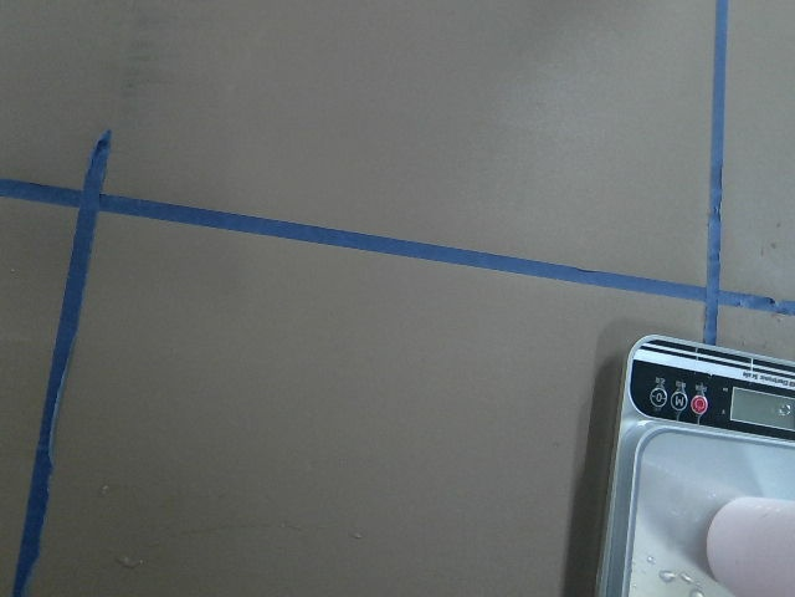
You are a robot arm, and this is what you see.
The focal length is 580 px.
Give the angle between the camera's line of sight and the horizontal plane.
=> 77 degrees
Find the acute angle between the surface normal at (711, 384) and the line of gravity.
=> 1 degree
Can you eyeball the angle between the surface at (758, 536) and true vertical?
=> 4 degrees
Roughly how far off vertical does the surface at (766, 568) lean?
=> 3 degrees
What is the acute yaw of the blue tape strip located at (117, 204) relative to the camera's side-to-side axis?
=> 7 degrees
